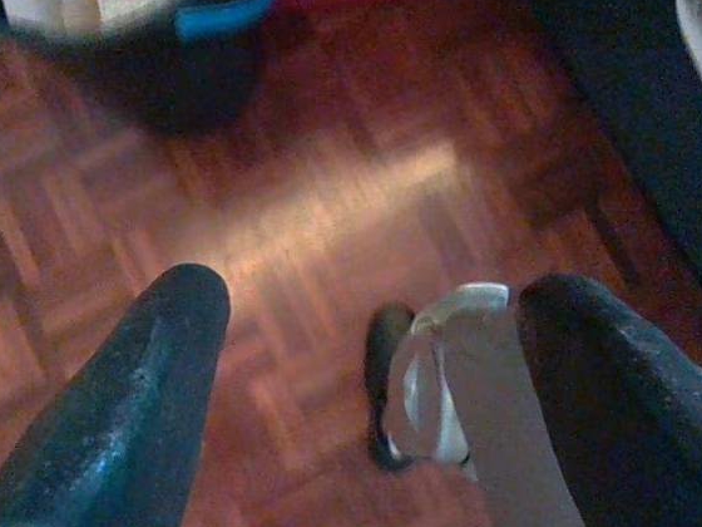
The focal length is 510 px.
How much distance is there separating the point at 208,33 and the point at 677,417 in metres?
0.429

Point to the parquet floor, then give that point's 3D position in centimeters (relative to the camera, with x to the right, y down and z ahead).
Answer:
[312, 220], at (-5.2, -5.6, 65.7)

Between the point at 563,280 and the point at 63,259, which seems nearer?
the point at 563,280

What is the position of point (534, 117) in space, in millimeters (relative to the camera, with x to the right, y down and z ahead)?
(245, -196, 684)

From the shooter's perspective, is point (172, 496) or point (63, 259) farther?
point (63, 259)

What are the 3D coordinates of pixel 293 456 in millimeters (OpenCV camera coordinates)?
(-73, 243, 628)

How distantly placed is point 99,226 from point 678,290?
2.504 feet

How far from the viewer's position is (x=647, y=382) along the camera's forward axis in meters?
0.066

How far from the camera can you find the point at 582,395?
8.0 centimetres

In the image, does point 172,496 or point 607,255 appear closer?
point 172,496

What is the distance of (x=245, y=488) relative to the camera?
0.620 m

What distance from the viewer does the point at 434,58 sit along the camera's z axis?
0.686m

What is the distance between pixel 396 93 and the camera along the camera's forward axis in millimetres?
680

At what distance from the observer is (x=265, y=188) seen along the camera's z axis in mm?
659

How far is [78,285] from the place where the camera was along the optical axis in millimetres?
641

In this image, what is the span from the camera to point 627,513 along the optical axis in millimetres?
69

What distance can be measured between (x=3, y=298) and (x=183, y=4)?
48.1cm
